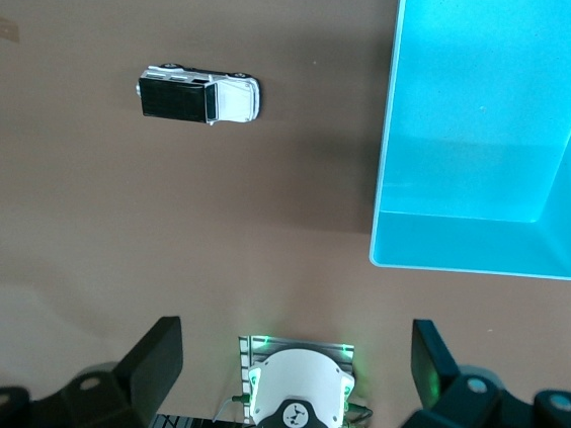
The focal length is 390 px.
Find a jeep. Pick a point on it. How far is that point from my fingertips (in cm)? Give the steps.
Where the fingertips would meet: pixel (300, 329), depth ≈ 16.4 cm
Jeep: pixel (198, 97), depth ≈ 41.1 cm
Forward = object depth − fingertip depth = 41.1 − 16.4 = 24.7 cm
Right of the fingertips ≈ -12.3 cm
Down from the fingertips ≈ -15.4 cm
Straight-line distance = √(forward² + right² + down²) = √(24.7² + (-12.3)² + (-15.4)²) = 31.6 cm
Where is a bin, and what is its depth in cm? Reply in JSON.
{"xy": [495, 95], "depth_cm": 44.3}
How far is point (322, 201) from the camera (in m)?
0.527
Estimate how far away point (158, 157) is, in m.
0.510
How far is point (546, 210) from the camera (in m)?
0.503
